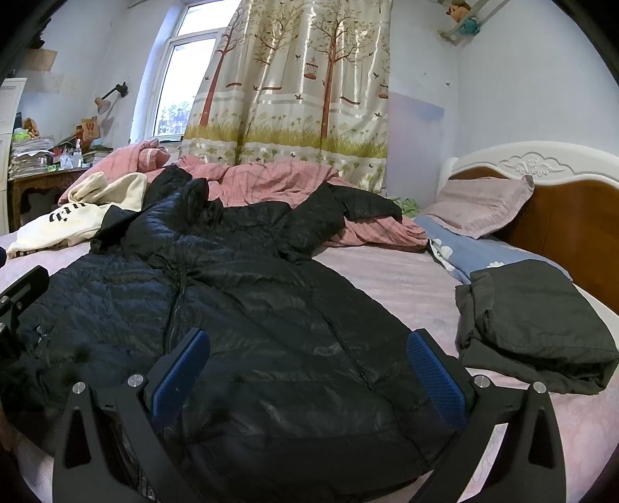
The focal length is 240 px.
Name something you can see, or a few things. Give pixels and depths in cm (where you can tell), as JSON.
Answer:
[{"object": "pink bed sheet", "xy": [391, 279], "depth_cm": 46.3}, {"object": "folded dark garment", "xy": [538, 321]}, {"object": "large black puffer jacket", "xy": [248, 294], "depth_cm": 28.3}]

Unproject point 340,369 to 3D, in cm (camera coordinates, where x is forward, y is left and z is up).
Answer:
(18.7, -2.7, -9.3)

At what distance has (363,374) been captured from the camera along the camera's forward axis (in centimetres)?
18.8

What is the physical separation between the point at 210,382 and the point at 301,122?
1.23 meters

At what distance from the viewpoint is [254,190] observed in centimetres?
77.0

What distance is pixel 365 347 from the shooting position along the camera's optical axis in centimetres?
22.2

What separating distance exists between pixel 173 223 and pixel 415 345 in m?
0.48

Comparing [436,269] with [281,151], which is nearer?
[436,269]

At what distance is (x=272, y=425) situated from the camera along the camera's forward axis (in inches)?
4.84

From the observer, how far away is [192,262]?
307 mm

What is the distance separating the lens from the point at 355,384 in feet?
0.54

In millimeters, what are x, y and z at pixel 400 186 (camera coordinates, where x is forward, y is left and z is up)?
(1320, -560, 455)

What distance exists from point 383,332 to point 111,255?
497 mm

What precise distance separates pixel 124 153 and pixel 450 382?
40.09 inches

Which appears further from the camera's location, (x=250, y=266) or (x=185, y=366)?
(x=250, y=266)

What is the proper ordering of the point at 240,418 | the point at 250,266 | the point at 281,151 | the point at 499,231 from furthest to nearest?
1. the point at 281,151
2. the point at 499,231
3. the point at 250,266
4. the point at 240,418

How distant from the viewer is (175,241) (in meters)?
0.33

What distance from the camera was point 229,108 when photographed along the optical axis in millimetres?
1041
